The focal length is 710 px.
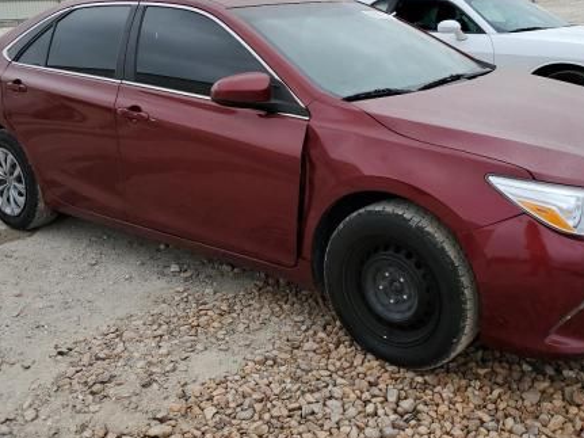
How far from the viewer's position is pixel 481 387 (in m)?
2.97

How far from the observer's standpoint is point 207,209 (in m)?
3.61

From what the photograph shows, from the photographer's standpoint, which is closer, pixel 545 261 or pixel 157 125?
pixel 545 261

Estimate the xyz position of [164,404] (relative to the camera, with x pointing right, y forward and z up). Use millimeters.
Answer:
(-530, 2989, -771)

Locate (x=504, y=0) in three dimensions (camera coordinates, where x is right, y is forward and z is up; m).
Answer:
(2.41, 7.86, 2.47)

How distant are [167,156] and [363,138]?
1.19 m

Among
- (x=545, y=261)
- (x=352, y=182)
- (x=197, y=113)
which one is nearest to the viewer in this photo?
(x=545, y=261)

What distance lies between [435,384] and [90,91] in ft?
8.26

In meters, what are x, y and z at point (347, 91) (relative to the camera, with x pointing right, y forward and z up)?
(0.26, 3.28, 0.60)

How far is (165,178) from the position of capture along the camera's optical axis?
3.75m

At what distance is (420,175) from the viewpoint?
2.79 meters

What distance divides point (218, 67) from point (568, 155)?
5.73 feet

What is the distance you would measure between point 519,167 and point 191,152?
5.45 ft

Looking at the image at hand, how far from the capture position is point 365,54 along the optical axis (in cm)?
363

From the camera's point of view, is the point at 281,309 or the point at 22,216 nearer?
the point at 281,309

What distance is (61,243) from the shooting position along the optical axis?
4.75 metres

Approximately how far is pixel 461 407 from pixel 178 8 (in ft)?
8.17

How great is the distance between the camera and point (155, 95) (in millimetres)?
3763

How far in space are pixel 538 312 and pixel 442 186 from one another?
1.92 ft

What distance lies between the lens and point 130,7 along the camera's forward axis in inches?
159

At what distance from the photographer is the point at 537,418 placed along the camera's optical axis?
2785mm

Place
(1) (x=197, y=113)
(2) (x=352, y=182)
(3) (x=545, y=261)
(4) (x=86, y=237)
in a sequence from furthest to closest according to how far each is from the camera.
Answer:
(4) (x=86, y=237)
(1) (x=197, y=113)
(2) (x=352, y=182)
(3) (x=545, y=261)

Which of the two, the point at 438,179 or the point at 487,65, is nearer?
the point at 438,179
